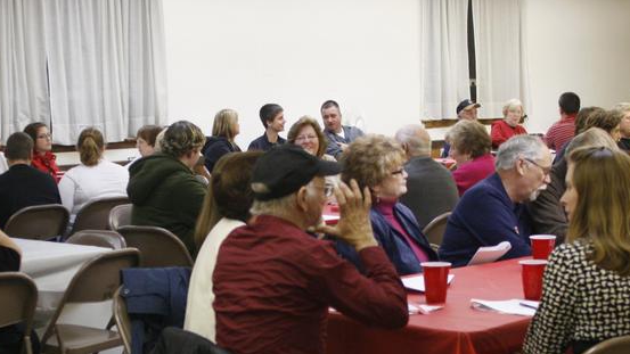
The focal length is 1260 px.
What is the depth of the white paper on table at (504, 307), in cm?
360.7
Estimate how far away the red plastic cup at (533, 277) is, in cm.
369.9
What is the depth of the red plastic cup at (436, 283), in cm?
364.3
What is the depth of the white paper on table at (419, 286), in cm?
399.8
